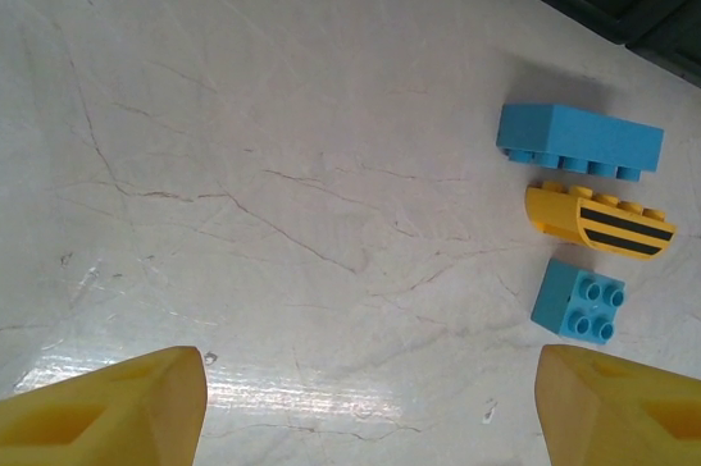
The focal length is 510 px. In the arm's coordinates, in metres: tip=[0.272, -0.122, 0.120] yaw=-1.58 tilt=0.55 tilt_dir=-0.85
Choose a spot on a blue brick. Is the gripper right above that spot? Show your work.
Blue brick: at (579, 302)
Spot straight below the gripper: (251, 255)
Offset right in the image: about 0.142 m
Offset up in the image: about -0.033 m
Image right, in the arm's axes = (cos(yaw), sin(yaw)) = (cos(-1.58), sin(-1.58)) = (-0.009, -1.000)
Image up, in the arm's axes = (-sin(yaw), cos(yaw)) = (1.000, -0.009)
Move = offset right * image right + offset up * image up = 0.142 * (-0.009, -1.000) + (-0.033) * (1.000, -0.009) = (-0.034, -0.142) m
Target = tip + move = (0.272, -0.122) + (-0.034, -0.142) = (0.238, -0.264) m
Distance to move = sqrt((-0.034)^2 + (-0.142)^2) = 0.146 m
Lined up (within 0.02 m)? 0.146 >= 0.02, so no
